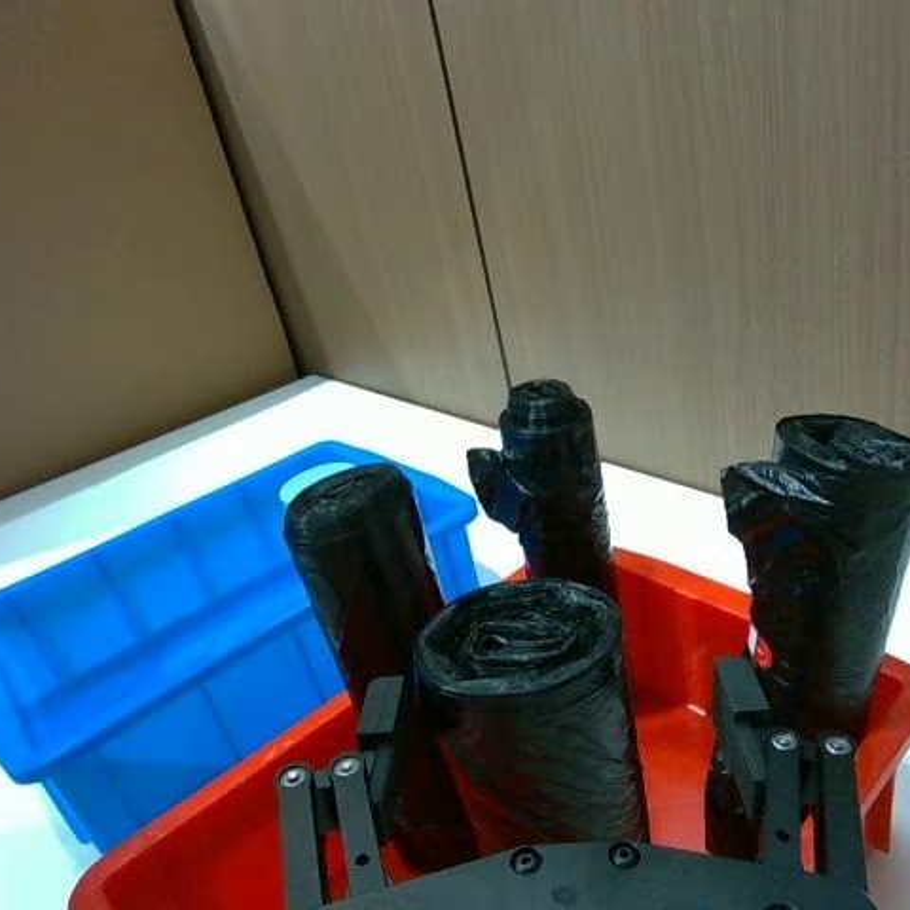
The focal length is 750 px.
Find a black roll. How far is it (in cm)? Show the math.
Position in the image: (518, 664)
Opposite edges: (437, 730), (630, 703)
Span in the image = √((630 - 437)² + (730 - 703)²) = 195 px
Physical span ≈ 4.4 cm
Distance = focal length · physical span / span in the image = 750 · 4.4 / 195 = 16.9 cm
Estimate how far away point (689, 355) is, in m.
0.490
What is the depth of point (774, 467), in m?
0.225
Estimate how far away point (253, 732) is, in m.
0.354
